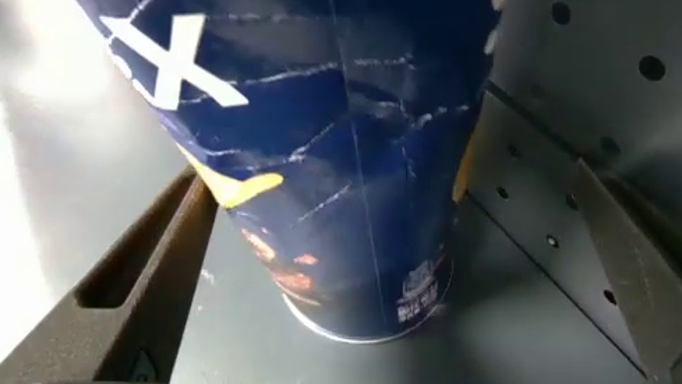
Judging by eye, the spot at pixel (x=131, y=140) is 25.9 cm from the camera.
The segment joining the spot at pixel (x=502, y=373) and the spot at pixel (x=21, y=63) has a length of 34.4 cm.
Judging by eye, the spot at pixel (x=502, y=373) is 16.5 cm from the camera.
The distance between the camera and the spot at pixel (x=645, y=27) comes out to 9.7 cm.
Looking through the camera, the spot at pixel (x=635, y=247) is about 9.0 cm away.
